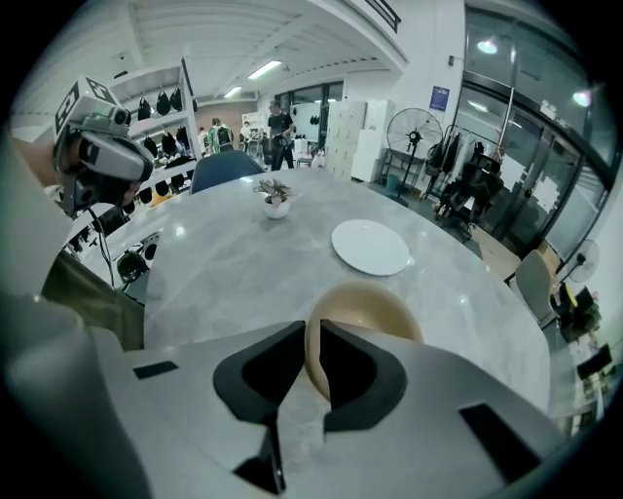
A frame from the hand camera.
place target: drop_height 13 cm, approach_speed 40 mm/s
> I want to know how far the tan bowl at (372, 307) is from the camera. Roughly is fine.
5 in
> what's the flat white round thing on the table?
It's a white plate.
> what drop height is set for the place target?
The drop height is set to 13 cm.
> The white plate at (370, 247) is how far from the camera? Roughly is fine.
11 in
> The marble table at (215, 264) is how far from the camera? Roughly is fine.
9 in
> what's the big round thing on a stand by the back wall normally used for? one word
Cooling
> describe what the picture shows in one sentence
A gripper is held over a grey marble-look table with a plate, a bowl and a small potted plant on it, in a workshop-like room with people and shelves in the background.
> Let me check the distance from the marble table at (215, 264) to the surface at (264, 270). Roughly is fine.
4 in
